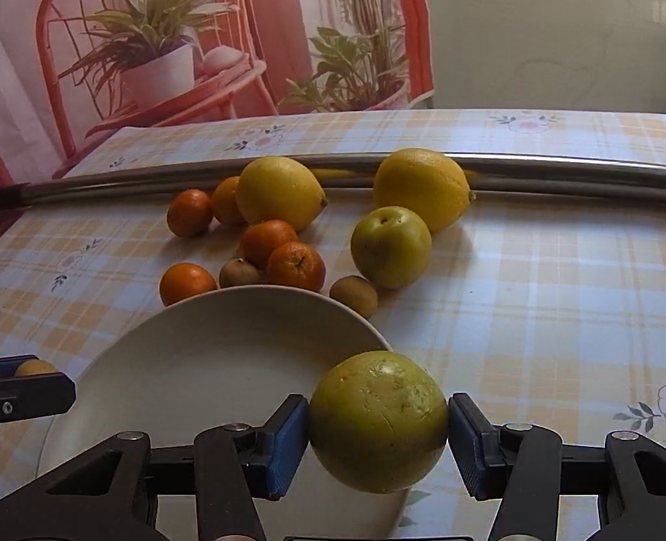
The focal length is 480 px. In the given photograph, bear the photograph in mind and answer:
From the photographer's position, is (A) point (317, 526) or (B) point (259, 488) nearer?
(B) point (259, 488)

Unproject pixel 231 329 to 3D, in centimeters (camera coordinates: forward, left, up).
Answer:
(27.3, 5.8, -3.3)

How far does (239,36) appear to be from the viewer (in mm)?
845

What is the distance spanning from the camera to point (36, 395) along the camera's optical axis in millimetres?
175

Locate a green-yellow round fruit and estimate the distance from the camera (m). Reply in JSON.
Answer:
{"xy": [378, 418], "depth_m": 0.123}

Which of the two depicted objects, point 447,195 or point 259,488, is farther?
point 447,195

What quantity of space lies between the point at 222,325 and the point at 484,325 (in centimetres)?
14.7

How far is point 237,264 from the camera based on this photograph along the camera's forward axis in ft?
0.978

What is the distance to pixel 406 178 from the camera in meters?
0.295

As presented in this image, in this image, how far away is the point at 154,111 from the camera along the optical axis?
797 mm

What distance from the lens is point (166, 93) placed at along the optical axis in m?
0.794

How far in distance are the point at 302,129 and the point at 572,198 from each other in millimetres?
295

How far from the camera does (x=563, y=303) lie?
24.8 cm

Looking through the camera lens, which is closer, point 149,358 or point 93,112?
point 149,358

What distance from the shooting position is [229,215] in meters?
0.365

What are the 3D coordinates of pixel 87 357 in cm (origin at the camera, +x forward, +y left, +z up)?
(30.4, 17.2, -5.8)

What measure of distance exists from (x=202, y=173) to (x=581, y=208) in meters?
0.313

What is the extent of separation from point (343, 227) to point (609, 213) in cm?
18.8
